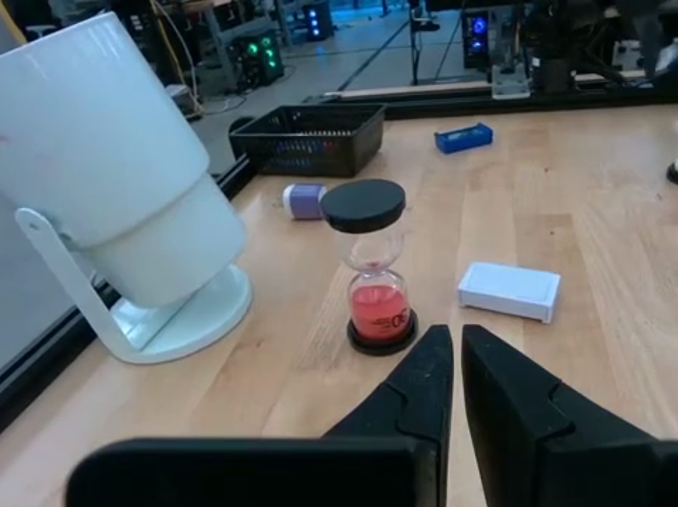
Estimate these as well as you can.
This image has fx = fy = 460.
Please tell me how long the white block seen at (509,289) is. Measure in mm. approximately 63 millimetres
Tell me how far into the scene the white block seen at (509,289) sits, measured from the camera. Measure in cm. approximately 29.4 centimetres
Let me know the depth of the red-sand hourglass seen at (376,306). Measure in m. approximately 0.273 metres
